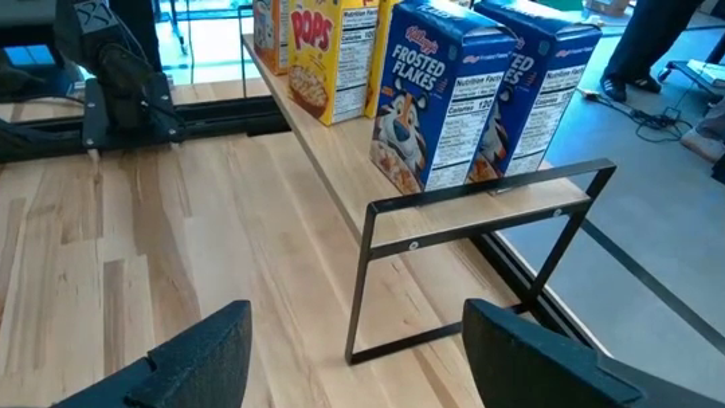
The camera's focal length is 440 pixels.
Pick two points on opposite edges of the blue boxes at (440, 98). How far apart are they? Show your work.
True span ≈ 8.3 cm
Edge pixels: (380, 89), (493, 107)
Span in the image = sqrt((493 - 380)^2 + (107 - 89)^2) = 114 px
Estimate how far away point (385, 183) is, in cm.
34.7
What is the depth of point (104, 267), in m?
0.457
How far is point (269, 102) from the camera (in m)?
0.699
